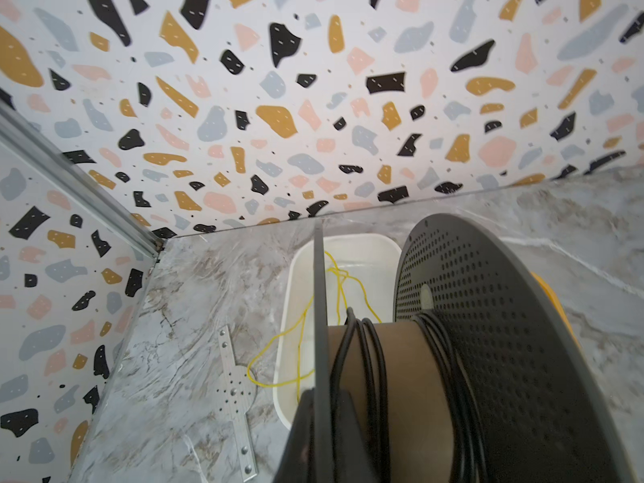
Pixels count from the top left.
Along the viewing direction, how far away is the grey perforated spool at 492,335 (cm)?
9.4 cm
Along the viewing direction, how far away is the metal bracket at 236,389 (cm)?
37.7 cm
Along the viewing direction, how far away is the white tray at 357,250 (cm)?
42.0 cm
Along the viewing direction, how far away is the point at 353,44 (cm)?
33.8 cm
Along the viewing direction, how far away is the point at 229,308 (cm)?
46.1 cm
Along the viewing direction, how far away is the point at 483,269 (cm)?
9.9 cm
